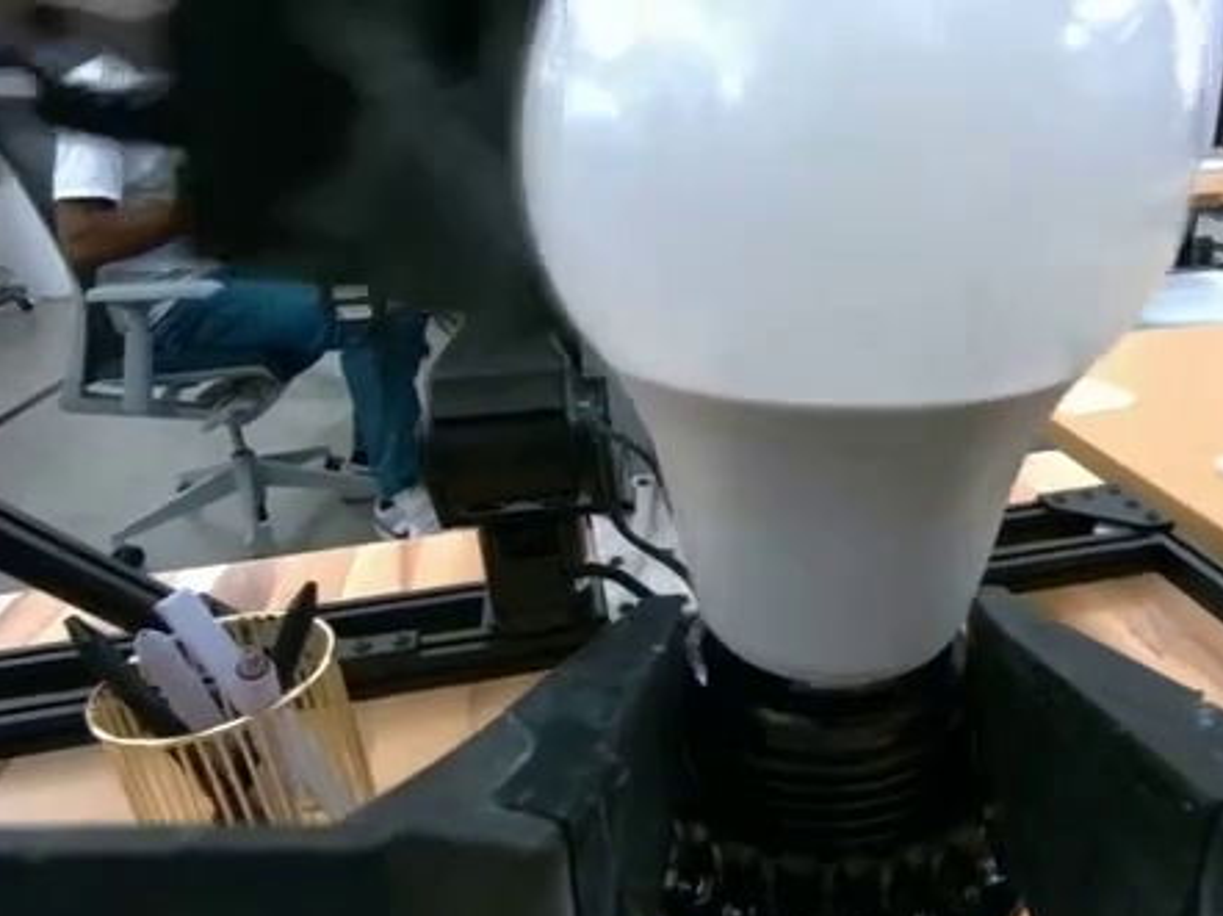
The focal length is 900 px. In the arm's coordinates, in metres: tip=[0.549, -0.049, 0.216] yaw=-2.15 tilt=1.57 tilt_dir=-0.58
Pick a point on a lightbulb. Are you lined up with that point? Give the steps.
Lightbulb: pixel (870, 264)
Where the gripper would land, going straight down: below the picture
Gap right in the picture ≈ 0.001 m
Gap up in the picture ≈ -0.036 m (measured parallel to the ground, though from here the point appears above the landing spot)
Picture right, in the arm's axes = (cos(yaw), sin(yaw)) = (cos(-2.15), sin(-2.15)) = (-0.547, -0.837)
Picture up, in the arm's axes = (-sin(yaw), cos(yaw)) = (0.837, -0.547)
Move = gap right × picture right + gap up × picture up = 0.001 × (-0.547, -0.837) + (-0.036) × (0.837, -0.547) = (-0.031, 0.019) m
Goal = tip + move = (0.549, -0.049) + (-0.031, 0.019) = (0.518, -0.030) m
Length of the move = √((-0.031)² + 0.019²) = 0.036 m
Lined up (within 0.02 m)? 0.036 ≥ 0.02, so no
